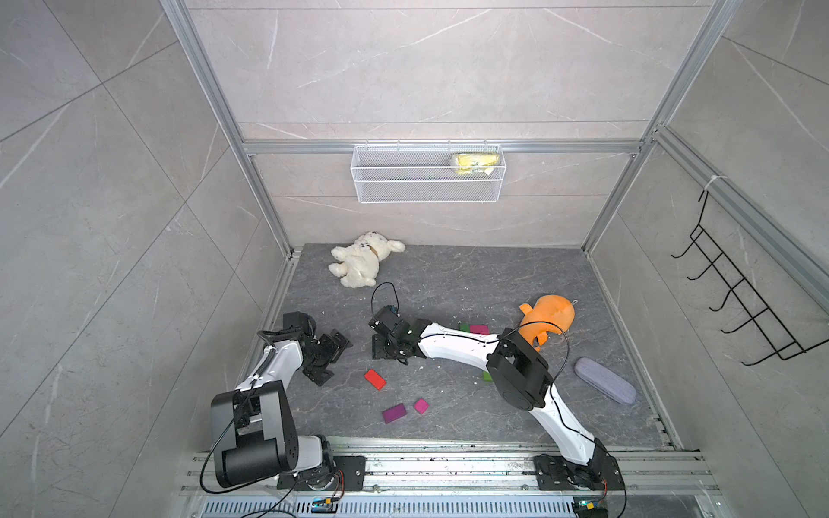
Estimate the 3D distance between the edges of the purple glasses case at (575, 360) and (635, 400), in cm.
17.1
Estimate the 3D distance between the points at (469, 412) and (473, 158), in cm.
69.2
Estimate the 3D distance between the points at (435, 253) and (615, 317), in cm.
67.6
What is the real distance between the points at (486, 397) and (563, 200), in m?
0.719
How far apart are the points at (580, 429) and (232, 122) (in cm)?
114.4
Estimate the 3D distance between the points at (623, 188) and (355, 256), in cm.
91.2
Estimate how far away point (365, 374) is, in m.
0.906
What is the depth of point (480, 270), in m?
1.168
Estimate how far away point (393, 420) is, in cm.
82.9
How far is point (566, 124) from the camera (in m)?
0.898
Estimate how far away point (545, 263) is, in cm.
119.2
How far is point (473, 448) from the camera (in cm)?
81.3
